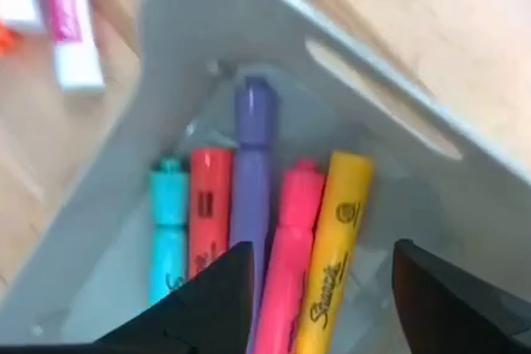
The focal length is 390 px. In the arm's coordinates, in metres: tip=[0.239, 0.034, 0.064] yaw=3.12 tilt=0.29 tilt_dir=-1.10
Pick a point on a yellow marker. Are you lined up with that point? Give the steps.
Yellow marker: at (349, 175)
Going straight down, the gripper lands at: (337, 225)
Error right in the image ≈ 0.005 m
Error up in the image ≈ 0.020 m
Image right, in the arm's axes = (cos(yaw), sin(yaw)) = (cos(3.12), sin(3.12)) = (-1.000, 0.022)
Image up, in the arm's axes = (-sin(yaw), cos(yaw)) = (-0.022, -1.000)
Move = error right × image right + error up × image up = 0.005 × (-1.000, 0.022) + 0.020 × (-0.022, -1.000) = (-0.005, -0.020) m
New position = tip + move = (0.239, 0.034) + (-0.005, -0.020) = (0.234, 0.014) m
Distance to move = √((-0.005)² + (-0.020)²) = 0.021 m
Lined up (within 0.02 m)? 0.021 ≥ 0.02, so no
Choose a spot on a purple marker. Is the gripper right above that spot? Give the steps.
Purple marker: at (255, 96)
Going straight down, the gripper lands at: (337, 225)
Error right in the image ≈ -0.034 m
Error up in the image ≈ 0.052 m
Image right, in the arm's axes = (cos(yaw), sin(yaw)) = (cos(3.12), sin(3.12)) = (-1.000, 0.022)
Image up, in the arm's axes = (-sin(yaw), cos(yaw)) = (-0.022, -1.000)
Move = error right × image right + error up × image up = -0.034 × (-1.000, 0.022) + 0.052 × (-0.022, -1.000) = (0.033, -0.053) m
New position = tip + move = (0.239, 0.034) + (0.033, -0.053) = (0.272, -0.019) m
Distance to move = √(0.033² + (-0.053)²) = 0.062 m
Lined up (within 0.02 m)? 0.062 ≥ 0.02, so no
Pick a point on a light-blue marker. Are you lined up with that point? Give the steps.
Light-blue marker: at (167, 177)
Going straight down, the gripper lands at: (337, 225)
Error right in the image ≈ -0.073 m
Error up in the image ≈ 0.018 m
Image right, in the arm's axes = (cos(yaw), sin(yaw)) = (cos(3.12), sin(3.12)) = (-1.000, 0.022)
Image up, in the arm's axes = (-sin(yaw), cos(yaw)) = (-0.022, -1.000)
Move = error right × image right + error up × image up = -0.073 × (-1.000, 0.022) + 0.018 × (-0.022, -1.000) = (0.073, -0.020) m
New position = tip + move = (0.239, 0.034) + (0.073, -0.020) = (0.312, 0.014) m
Distance to move = √(0.073² + (-0.020)²) = 0.076 m
Lined up (within 0.02 m)? 0.076 ≥ 0.02, so no
